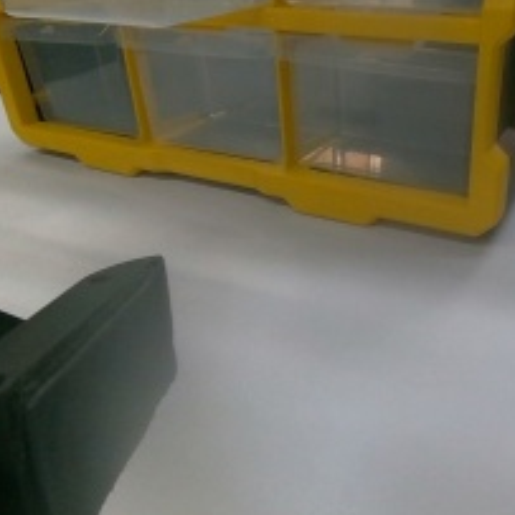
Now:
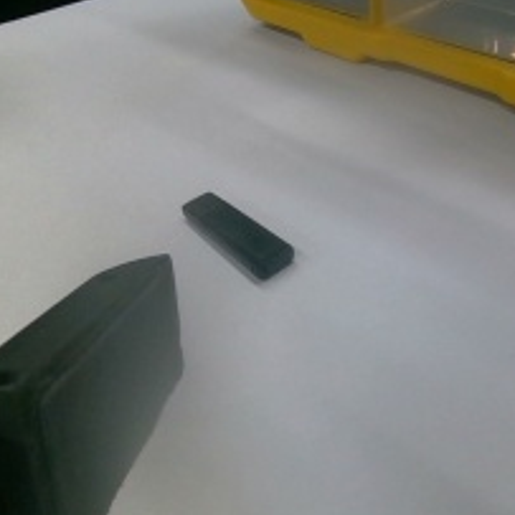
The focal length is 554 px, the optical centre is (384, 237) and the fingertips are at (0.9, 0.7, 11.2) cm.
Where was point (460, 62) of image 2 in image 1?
[223, 165]
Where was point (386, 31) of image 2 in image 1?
[157, 146]
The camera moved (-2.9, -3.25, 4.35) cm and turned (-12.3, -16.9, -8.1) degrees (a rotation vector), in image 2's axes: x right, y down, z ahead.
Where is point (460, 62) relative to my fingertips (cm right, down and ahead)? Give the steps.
Match in image 1: (223, 165)
Lens distortion: small
With the camera's turn undone = (223, 165) rotated by (12.3, 16.9, 8.1) degrees = (407, 32)
Shift in x = 407 - 460 = -53 px
Pixels from centre = 407 - 384 = 23 px
Depth = (focal length * move right - pixels from centre * move ahead) / shift = (554 * (-2.9) - 23 * 4.35) / (-53) = (-1606.6 - 100.05) / (-53) = -1706.65 / (-53) = 32.2 cm
Right of the camera = (x - centre x) * depth / focal length = (460 - 384) * 32.2 / 554 = 4.4 cm
Down from the camera = (y - centre y) * depth / focal length = (62 - 237) * 32.2 / 554 = -10.2 cm
Offset = (right, down, depth) - fingertips = (4.4, -10.2, 32.2) - (0.9, 0.7, 11.2) = (3.5, -10.9, 21.0) cm
Between the fingers? no
